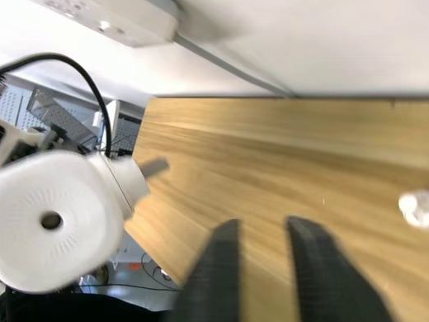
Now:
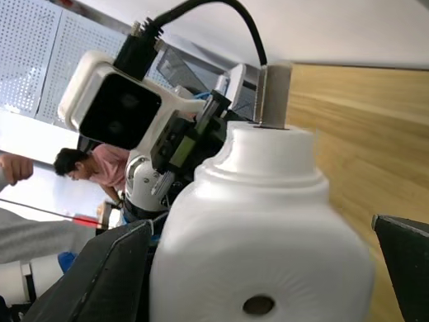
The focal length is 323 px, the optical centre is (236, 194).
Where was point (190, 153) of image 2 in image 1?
hidden
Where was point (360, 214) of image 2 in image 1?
[213, 214]
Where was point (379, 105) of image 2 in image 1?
[216, 126]
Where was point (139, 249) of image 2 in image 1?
on the gripper
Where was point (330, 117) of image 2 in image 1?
[186, 140]
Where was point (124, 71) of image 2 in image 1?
out of view
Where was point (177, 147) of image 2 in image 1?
hidden
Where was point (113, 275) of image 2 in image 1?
on the gripper
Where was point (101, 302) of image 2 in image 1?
on the gripper
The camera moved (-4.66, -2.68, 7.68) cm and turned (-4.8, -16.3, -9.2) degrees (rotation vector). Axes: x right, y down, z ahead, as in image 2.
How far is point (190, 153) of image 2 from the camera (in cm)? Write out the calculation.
Same point in image 1: hidden, so can't triangulate
Depth: about 19.8 cm
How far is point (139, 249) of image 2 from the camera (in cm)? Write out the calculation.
Same point in image 1: it moves with the camera, so can't triangulate
Depth: about 9.4 cm
